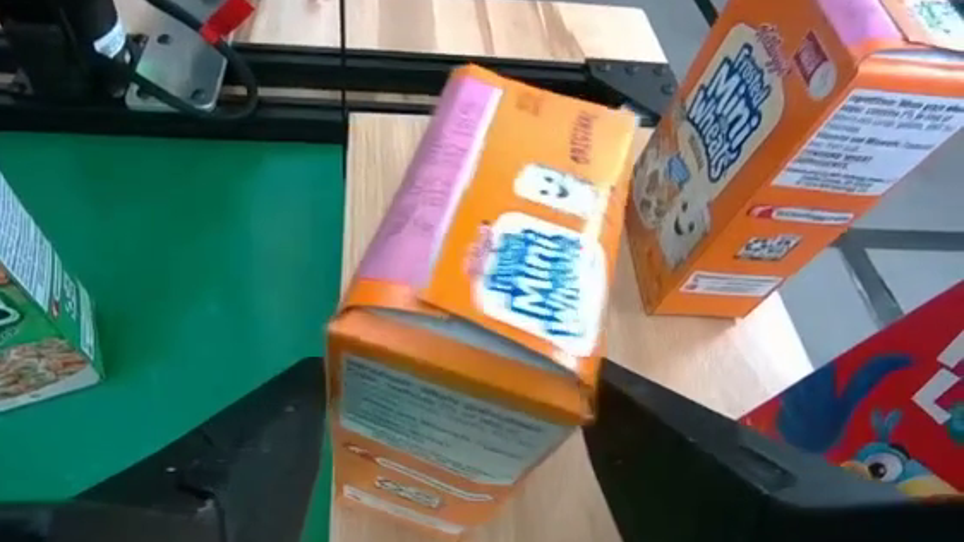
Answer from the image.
### Give the horizontal direction the orange box at <817, 105> has to move in to be centred in the image. Return JSON.
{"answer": "left"}

### The red box at <870, 412> remains still. In the picture, must the orange box at <817, 105> travel down or up to get to it? Return JSON.
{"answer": "down"}

### As seen in the picture, which way should the gripper move horizontally to close the gap between itself and the red box at <870, 412>? Return JSON.
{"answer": "right"}

### would the gripper's fingertips end up beyond the orange box at <817, 105> after going 0.1 meters forward? Return JSON.
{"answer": true}

